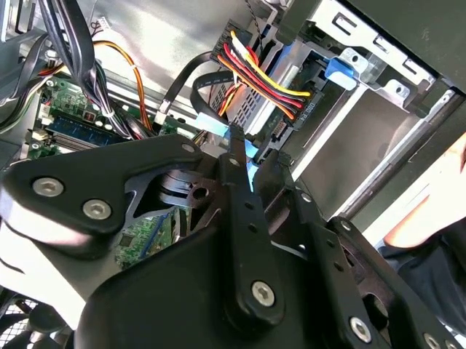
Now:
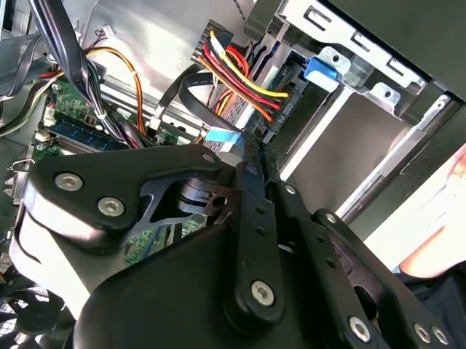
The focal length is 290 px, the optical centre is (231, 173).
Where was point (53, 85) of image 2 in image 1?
[48, 81]
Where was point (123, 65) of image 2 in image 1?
[122, 59]
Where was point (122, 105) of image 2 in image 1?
[122, 99]
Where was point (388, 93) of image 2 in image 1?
[399, 89]
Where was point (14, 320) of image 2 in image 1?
[26, 320]
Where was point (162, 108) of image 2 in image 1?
[167, 103]
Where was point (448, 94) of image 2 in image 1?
[453, 89]
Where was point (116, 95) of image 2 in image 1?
[115, 90]
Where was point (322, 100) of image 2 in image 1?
[338, 97]
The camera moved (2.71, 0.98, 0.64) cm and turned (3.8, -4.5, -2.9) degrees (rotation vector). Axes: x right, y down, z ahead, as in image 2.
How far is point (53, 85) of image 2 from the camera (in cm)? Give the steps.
In image 1: (48, 81)
Lens distortion: small
Corrected for the turn = (48, 81) rotated by (-3.8, 4.5, 2.9) degrees = (85, 97)
Shift in x = 85 − 53 = 32 px
Pixels from centre = 85 − 231 = -146 px
Depth = (focal length × move right − pixels from centre × move ahead) / shift = (290 × 2.71 − (-146) × 0.64) / 32 = (785.9 − (-93.44)) / 32 = 879.34 / 32 = 27.5 cm
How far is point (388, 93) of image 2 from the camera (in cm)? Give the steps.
In image 1: (399, 89)
Lens distortion: small
Corrected for the turn = (399, 89) rotated by (-3.8, 4.5, 2.9) degrees = (432, 115)
Shift in x = 432 − 388 = 44 px
Pixels from centre = 432 − 231 = 201 px
Depth = (focal length × move right − pixels from centre × move ahead) / shift = (290 × 2.71 − 201 × 0.64) / 44 = (785.9 − 128.64) / 44 = 657.26 / 44 = 14.9 cm
